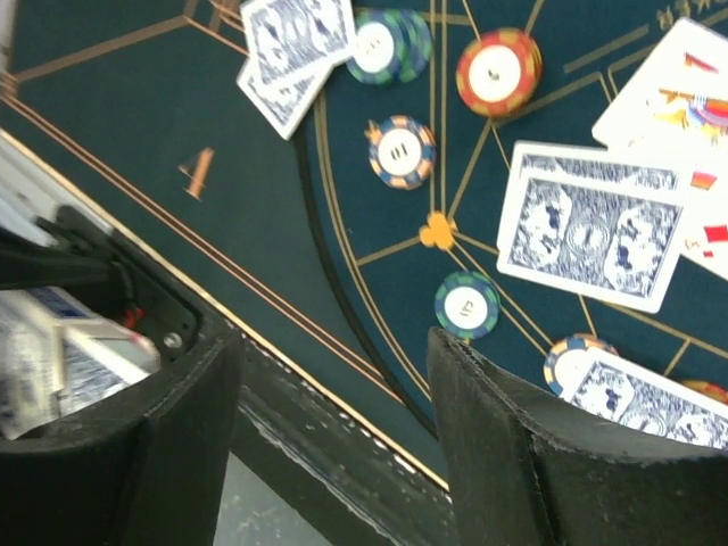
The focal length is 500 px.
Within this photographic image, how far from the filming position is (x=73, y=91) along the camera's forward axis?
1.440ft

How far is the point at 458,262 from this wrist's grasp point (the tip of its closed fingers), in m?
0.186

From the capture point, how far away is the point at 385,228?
0.333m

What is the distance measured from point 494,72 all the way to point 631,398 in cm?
19.4

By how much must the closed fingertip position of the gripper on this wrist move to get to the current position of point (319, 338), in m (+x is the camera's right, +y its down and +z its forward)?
(-0.024, 0.022, 0.229)

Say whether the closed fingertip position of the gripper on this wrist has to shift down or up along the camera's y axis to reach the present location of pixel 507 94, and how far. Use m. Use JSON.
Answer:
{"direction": "up", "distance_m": 0.121}

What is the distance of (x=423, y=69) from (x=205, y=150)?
0.186 m

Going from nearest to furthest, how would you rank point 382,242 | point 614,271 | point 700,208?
point 700,208 < point 614,271 < point 382,242

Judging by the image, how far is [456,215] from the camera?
311mm

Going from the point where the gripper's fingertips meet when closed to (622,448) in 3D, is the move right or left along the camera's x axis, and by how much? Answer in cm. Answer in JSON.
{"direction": "right", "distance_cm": 4.4}

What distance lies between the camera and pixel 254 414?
1.372 ft

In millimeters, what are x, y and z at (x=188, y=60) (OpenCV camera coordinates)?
(-137, -165, 378)

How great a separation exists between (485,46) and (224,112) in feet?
0.663

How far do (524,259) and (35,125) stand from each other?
47.6cm

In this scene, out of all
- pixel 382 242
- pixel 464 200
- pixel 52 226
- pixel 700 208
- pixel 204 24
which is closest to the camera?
pixel 700 208

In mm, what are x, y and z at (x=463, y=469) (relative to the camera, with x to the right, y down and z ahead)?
(21, 43, 108)

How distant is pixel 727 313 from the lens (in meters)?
0.262

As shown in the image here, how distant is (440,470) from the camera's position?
35.5 centimetres

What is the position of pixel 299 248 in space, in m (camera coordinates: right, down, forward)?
(-0.048, -0.018, 0.367)

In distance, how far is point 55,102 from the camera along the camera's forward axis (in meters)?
0.453

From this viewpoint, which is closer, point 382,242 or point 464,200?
point 464,200

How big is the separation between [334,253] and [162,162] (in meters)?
0.179

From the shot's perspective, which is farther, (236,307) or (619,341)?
(236,307)

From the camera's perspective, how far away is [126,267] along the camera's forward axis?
0.440m

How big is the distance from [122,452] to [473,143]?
27.5 centimetres

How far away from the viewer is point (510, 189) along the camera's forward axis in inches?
11.59

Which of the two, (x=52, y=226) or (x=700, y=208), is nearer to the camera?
(x=700, y=208)
